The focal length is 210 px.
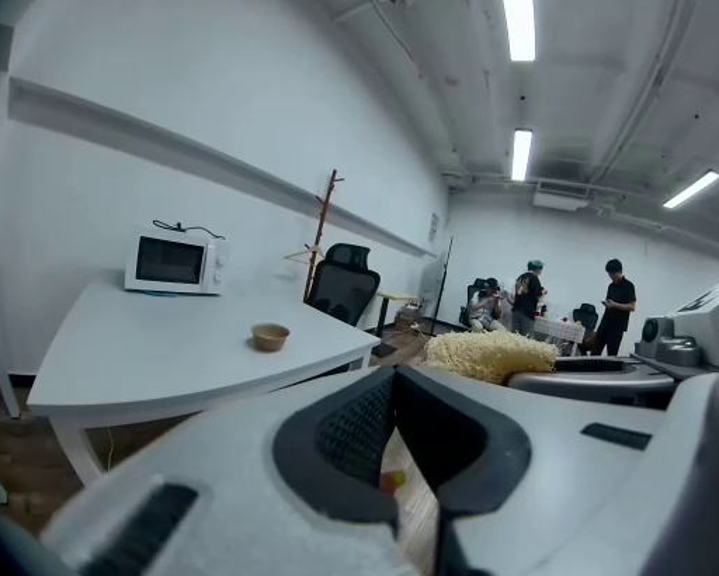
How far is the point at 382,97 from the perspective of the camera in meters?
1.851

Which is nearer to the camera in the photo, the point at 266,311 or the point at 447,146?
the point at 266,311

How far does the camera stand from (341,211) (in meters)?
1.985

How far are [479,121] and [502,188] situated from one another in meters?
2.066

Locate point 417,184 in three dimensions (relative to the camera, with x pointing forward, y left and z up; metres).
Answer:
(2.976, -0.886, 1.615)

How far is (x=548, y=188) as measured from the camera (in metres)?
2.614

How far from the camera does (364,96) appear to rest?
165.6 cm

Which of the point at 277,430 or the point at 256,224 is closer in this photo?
the point at 277,430

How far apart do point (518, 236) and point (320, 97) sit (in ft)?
14.037

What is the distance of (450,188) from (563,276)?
124.07 inches

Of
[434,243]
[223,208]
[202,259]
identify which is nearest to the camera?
[202,259]

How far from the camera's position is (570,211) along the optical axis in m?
2.881

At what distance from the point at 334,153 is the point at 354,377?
1974 millimetres

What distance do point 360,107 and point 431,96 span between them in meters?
0.924

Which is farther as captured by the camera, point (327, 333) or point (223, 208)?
point (223, 208)

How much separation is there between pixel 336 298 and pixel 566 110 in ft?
11.444

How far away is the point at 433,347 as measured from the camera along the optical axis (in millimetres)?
140

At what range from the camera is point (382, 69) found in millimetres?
1658

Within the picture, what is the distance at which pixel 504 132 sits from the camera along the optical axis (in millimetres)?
2190

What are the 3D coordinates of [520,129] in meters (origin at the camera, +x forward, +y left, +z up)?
(1.547, -1.748, 1.741)

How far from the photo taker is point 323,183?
5.435ft

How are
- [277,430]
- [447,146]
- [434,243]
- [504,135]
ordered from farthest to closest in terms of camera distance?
[434,243]
[447,146]
[504,135]
[277,430]

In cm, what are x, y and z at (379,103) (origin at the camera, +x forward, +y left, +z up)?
(185.5, -16.3, 206.2)
